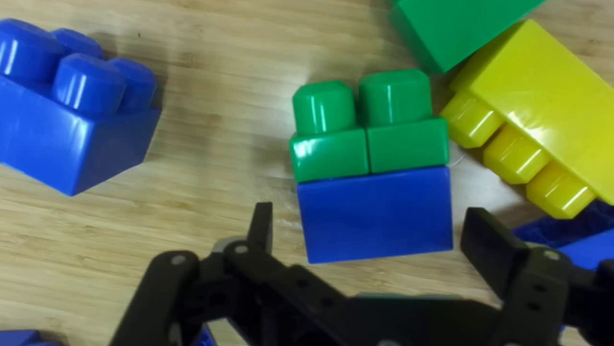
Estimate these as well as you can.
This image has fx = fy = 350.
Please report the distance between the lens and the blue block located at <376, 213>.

Looks like 0.156 m.

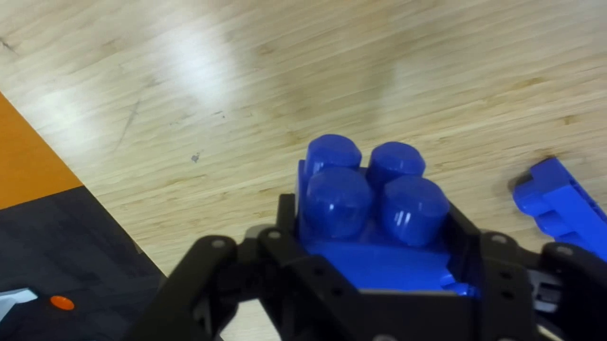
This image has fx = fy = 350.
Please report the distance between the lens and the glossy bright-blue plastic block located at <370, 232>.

Looks like 0.141 m.

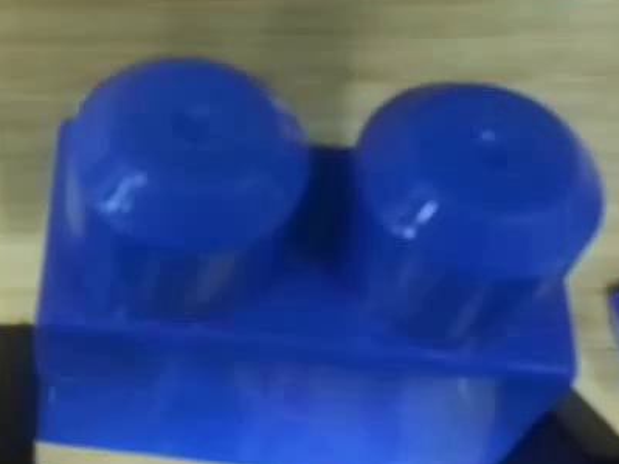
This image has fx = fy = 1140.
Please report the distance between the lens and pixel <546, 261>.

Looks like 0.127 m.

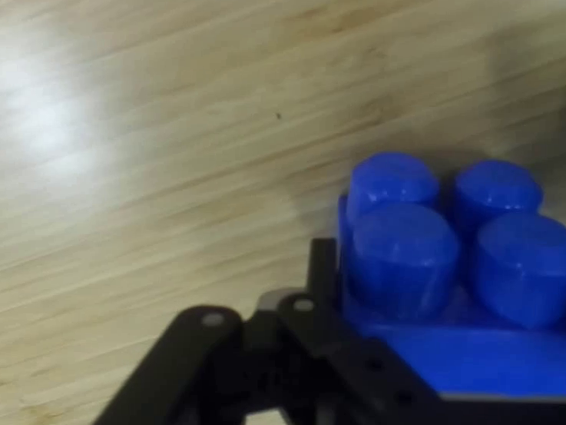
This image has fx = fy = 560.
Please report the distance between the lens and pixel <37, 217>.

Looks like 0.196 m.

